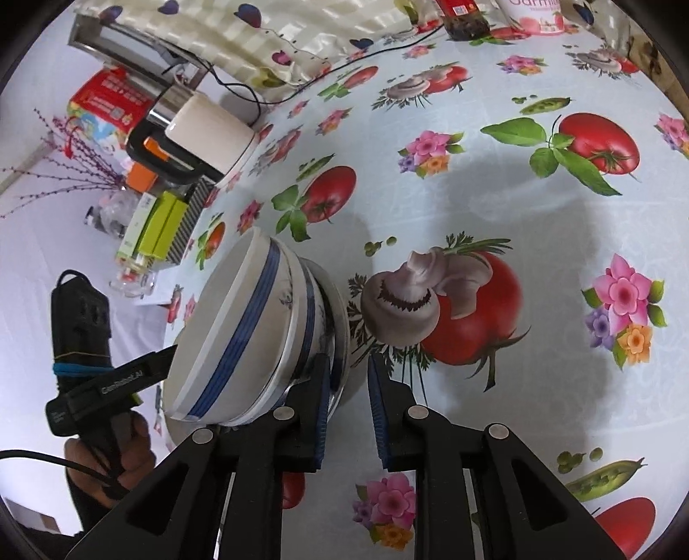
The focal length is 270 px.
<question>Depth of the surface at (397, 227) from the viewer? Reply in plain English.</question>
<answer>I'd say 17.9 cm.</answer>
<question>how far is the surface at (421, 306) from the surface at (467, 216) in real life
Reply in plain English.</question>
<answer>My estimate is 6.4 cm.</answer>
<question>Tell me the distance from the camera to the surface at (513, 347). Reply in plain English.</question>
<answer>Roughly 11.1 cm.</answer>
